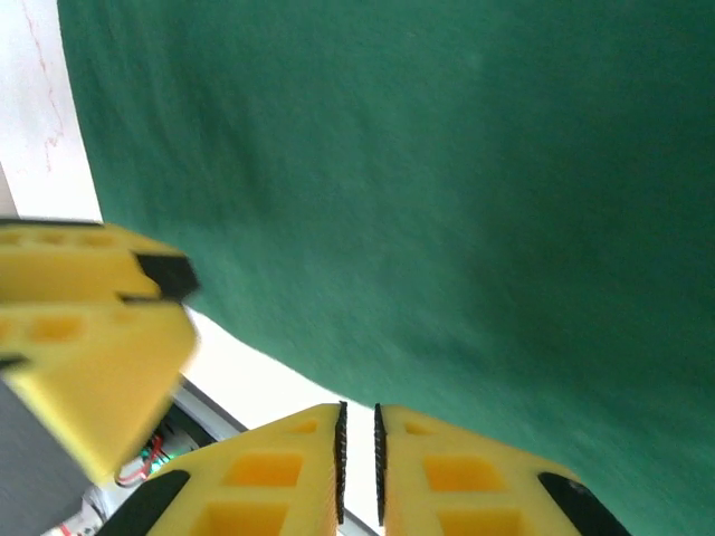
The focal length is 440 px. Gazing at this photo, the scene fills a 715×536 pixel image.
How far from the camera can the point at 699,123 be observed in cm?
7.8

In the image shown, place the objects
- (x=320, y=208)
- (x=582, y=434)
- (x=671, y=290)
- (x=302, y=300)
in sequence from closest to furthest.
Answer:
(x=671, y=290) < (x=582, y=434) < (x=320, y=208) < (x=302, y=300)

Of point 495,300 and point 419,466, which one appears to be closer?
point 419,466

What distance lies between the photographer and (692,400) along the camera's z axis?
0.091 m

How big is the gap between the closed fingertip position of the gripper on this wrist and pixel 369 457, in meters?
0.104

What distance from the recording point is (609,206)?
0.092 meters

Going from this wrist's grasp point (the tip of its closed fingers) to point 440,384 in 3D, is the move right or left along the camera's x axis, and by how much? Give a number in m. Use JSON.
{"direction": "right", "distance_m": 0.025}

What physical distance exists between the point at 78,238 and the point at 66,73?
0.635 feet

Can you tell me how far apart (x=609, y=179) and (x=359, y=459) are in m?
0.158

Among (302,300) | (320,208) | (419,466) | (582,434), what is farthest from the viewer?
(302,300)

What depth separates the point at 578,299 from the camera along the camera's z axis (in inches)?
3.97

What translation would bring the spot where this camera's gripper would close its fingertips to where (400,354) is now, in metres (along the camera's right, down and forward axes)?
(0.013, -0.005, 0.050)

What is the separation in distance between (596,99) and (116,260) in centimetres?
13.1

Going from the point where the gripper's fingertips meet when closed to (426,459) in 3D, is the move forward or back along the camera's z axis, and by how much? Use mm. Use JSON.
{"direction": "back", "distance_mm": 25}

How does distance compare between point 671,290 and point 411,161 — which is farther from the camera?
point 411,161

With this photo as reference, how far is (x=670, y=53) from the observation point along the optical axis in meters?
0.077

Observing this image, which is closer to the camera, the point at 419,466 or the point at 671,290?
the point at 419,466

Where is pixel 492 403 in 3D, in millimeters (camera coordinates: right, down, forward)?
(40, 39, 127)

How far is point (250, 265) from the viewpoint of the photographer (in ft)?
0.607

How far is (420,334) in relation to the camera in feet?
0.445

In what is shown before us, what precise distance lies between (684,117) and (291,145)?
0.106 meters

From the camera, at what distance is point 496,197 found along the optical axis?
10.8 centimetres

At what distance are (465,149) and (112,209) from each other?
23.5cm

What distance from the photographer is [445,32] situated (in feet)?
0.335

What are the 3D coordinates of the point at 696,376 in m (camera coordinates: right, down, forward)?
(0.070, 0.022, 0.089)

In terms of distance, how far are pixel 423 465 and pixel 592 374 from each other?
2.30 inches

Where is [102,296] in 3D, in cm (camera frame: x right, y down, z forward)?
(-7.7, 0.9, 13.2)
